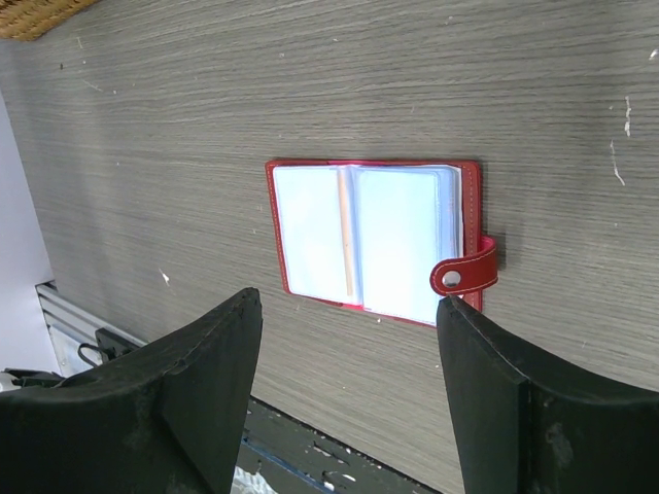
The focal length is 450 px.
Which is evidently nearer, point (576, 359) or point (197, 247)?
point (576, 359)

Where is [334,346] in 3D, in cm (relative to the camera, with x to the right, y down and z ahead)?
(0.4, 7.7, 34.7)

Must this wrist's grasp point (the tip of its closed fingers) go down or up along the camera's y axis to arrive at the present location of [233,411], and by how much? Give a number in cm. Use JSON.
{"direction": "down", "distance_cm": 2.4}

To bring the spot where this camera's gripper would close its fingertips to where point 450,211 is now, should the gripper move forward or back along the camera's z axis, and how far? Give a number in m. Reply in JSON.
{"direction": "forward", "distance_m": 0.091}

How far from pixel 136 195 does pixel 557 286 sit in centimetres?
40.6

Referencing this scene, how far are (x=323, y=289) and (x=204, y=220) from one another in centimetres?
15.0

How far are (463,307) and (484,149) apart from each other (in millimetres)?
134

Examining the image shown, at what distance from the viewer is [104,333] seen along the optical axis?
2.043 ft

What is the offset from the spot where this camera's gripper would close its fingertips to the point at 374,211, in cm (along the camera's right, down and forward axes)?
(2.1, -3.9, 12.3)

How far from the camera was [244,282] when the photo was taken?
0.396 meters

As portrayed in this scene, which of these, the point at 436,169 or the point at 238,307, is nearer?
the point at 238,307

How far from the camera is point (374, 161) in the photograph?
10.77 inches

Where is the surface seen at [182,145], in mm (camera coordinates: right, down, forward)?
(-127, -88, 394)

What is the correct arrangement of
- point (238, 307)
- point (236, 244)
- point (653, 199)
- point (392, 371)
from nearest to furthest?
point (238, 307) → point (653, 199) → point (392, 371) → point (236, 244)

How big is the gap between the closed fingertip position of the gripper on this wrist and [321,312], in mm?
199

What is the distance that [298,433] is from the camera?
41.2 centimetres

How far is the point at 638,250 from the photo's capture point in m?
0.196

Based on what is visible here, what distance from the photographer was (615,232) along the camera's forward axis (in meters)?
0.201

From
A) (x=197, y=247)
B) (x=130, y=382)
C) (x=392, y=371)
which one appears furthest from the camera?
(x=197, y=247)

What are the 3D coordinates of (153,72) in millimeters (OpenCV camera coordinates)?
(-149, -149, 388)

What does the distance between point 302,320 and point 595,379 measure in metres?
0.300

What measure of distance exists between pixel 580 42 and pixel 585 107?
0.028 metres

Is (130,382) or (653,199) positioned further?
(653,199)

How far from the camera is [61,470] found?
0.180ft

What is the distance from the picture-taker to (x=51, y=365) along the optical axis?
79.3cm

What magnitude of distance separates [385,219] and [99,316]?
1.703 feet

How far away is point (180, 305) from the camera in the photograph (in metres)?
0.479
